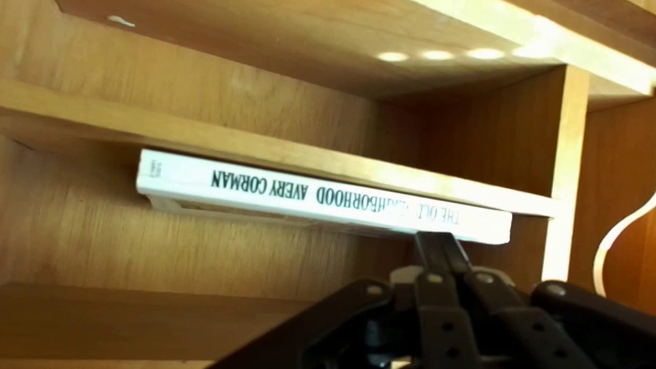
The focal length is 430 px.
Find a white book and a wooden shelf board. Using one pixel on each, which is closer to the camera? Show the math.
White book: at (192, 186), depth ≈ 16.8 cm
Wooden shelf board: at (61, 122), depth ≈ 14.5 cm
Comparison: 14.5 < 16.8
Closer to the camera: wooden shelf board
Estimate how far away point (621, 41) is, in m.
0.462
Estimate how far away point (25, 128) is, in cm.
17.2
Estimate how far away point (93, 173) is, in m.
0.263
